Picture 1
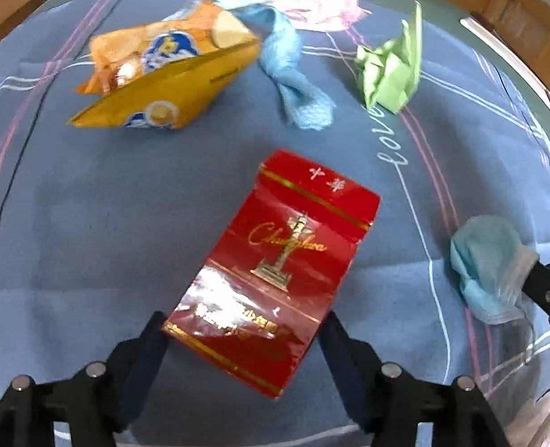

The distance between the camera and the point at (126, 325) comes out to 110 mm.
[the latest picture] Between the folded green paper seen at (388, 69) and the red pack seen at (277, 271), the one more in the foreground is the red pack.
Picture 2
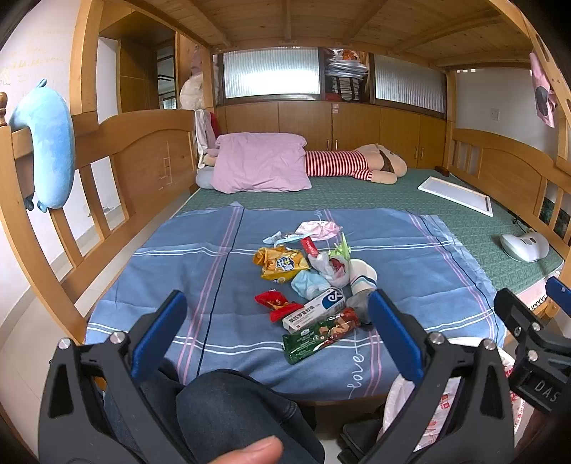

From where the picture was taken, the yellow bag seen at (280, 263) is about 500 mm away.
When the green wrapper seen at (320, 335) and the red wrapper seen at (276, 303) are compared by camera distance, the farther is the red wrapper.
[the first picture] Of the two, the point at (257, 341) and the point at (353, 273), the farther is the point at (353, 273).
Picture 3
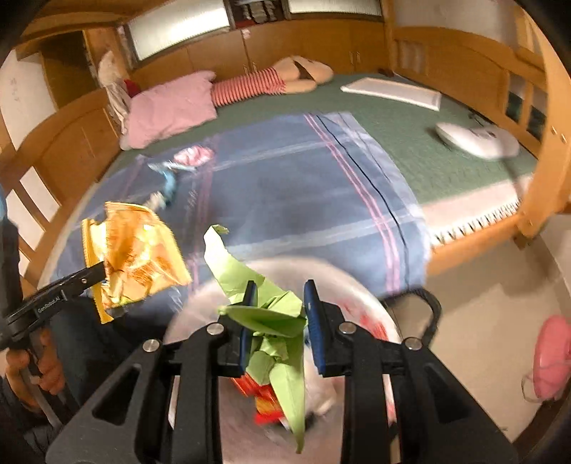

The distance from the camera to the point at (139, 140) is 887 mm.
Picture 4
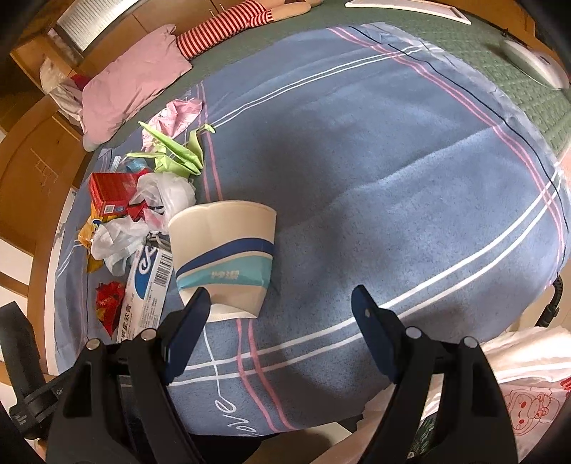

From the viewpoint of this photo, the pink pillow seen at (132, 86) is 528 mm away.
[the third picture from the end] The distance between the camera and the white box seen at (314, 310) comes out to 400 mm.
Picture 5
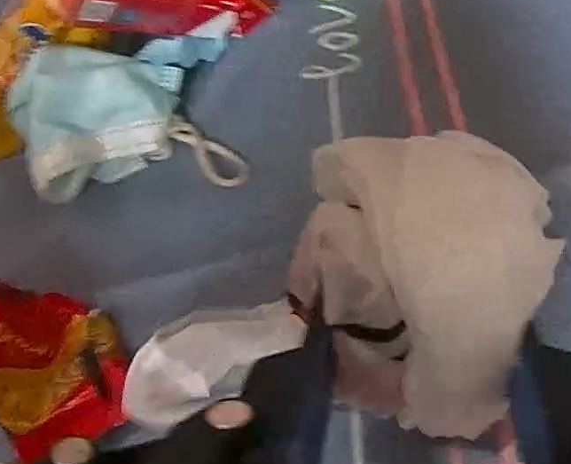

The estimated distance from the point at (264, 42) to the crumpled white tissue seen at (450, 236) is 175 mm.
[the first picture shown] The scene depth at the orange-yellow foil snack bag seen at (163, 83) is 128 mm.
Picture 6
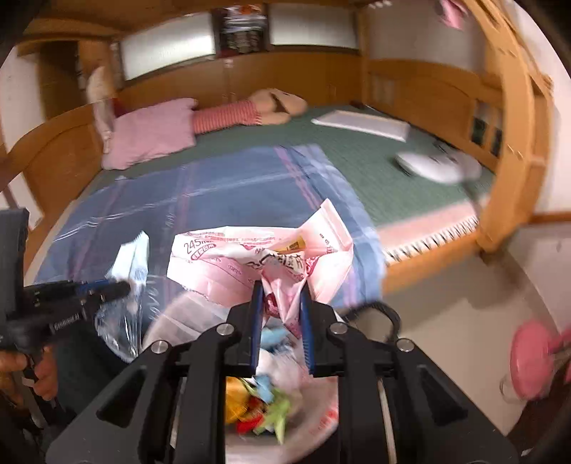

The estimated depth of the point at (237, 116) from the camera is 1148 mm.
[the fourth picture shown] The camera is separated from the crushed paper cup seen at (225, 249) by 146 mm.
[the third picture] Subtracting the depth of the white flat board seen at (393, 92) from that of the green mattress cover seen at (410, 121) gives -242 mm.
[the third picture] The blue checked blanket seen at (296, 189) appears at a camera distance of 447 mm.
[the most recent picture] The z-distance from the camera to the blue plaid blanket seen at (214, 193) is 607 mm.
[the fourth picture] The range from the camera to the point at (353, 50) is 276 mm.
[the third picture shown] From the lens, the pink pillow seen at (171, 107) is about 895 mm away.
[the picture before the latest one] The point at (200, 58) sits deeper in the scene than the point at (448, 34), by 51 mm.
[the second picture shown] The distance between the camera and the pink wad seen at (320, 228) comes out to 639 mm.
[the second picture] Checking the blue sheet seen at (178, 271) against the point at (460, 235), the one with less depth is the blue sheet seen at (178, 271).
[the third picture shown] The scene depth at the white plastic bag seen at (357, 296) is 223 mm.
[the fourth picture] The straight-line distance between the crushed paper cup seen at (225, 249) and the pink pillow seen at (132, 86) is 842 mm.
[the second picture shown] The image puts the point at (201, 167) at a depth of 1233 mm.
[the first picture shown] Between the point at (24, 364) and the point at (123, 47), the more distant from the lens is the point at (123, 47).
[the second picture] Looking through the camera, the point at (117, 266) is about 584 mm away.
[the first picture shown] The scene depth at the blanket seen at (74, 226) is 127 mm.
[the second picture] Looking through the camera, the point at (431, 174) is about 1384 mm away.
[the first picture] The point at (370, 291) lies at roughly 138 mm from the camera.
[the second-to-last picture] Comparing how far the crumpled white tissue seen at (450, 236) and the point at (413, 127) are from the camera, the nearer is the crumpled white tissue seen at (450, 236).
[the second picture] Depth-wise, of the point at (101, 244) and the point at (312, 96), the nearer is the point at (101, 244).
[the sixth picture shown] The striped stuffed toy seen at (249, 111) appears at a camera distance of 1146 mm.
